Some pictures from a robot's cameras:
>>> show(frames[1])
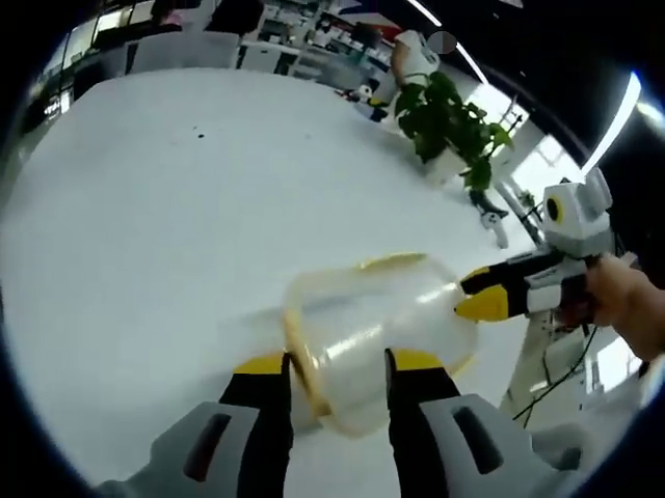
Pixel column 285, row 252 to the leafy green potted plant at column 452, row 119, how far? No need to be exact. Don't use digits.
forty-nine centimetres

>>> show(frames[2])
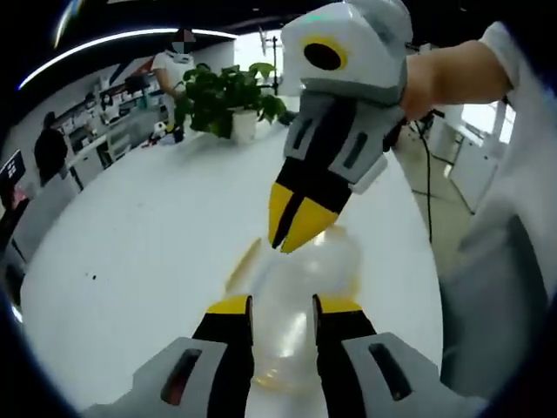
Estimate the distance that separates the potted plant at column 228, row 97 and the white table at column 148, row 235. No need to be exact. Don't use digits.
forty-two centimetres

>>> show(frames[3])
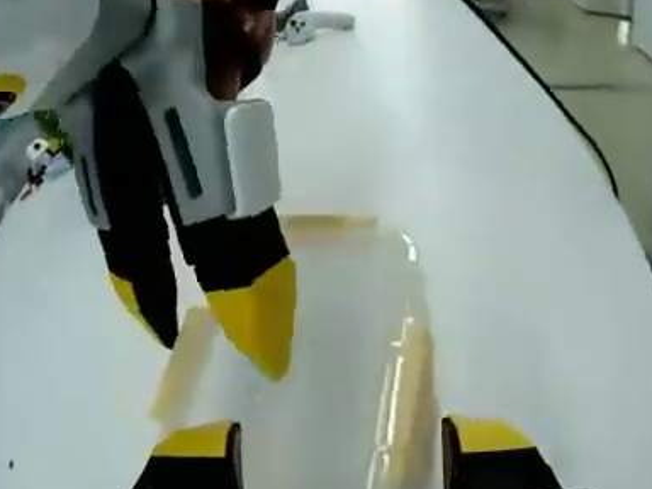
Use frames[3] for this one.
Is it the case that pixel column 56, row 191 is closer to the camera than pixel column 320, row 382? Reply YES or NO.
NO

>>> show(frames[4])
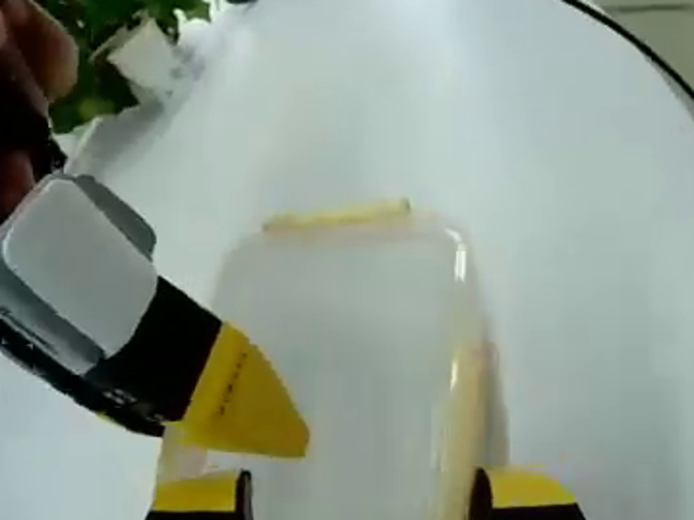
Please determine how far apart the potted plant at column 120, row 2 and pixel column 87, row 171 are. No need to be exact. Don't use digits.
twenty-seven centimetres

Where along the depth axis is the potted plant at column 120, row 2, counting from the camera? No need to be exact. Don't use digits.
thirty-eight centimetres

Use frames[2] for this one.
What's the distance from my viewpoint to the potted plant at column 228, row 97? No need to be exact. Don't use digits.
forty-four centimetres

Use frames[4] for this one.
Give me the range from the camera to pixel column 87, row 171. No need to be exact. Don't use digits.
fifty-five centimetres

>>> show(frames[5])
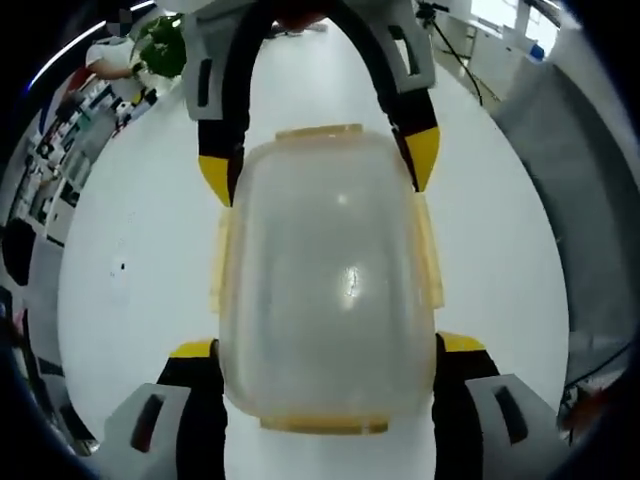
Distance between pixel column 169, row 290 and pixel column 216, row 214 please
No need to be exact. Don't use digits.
ten centimetres

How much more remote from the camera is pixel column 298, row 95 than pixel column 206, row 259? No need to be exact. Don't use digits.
nine centimetres

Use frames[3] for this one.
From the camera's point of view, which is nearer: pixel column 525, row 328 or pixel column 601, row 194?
pixel column 525, row 328

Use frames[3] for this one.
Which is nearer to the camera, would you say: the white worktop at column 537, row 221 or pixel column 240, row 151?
pixel column 240, row 151

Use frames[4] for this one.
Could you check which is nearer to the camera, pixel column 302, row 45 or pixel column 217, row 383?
pixel column 217, row 383

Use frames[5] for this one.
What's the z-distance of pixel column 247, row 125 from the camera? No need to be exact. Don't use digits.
ten centimetres

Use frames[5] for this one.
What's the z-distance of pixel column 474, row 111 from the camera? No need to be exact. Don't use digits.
twenty-three centimetres

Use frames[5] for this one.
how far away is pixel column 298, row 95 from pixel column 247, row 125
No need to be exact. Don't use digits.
twenty-three centimetres

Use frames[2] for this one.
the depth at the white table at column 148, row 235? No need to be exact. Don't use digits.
twenty-eight centimetres

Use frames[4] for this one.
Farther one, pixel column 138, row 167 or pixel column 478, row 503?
pixel column 138, row 167

